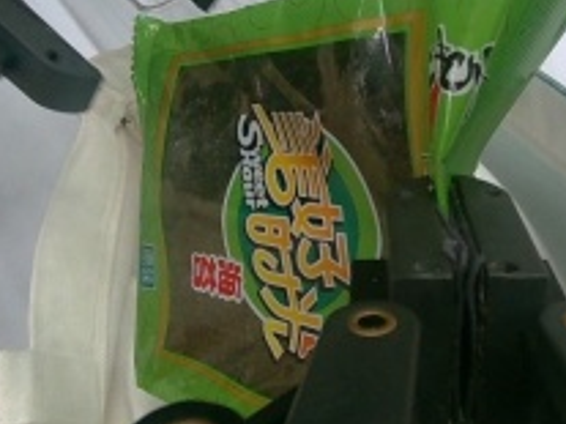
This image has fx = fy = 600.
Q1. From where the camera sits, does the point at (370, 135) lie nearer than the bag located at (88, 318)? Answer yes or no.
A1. yes

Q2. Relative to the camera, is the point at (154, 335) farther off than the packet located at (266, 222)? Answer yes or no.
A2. yes

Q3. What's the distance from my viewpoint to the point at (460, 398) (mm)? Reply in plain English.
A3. 79 mm, roughly.

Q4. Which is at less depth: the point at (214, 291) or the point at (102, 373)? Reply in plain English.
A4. The point at (214, 291), by the look of it.

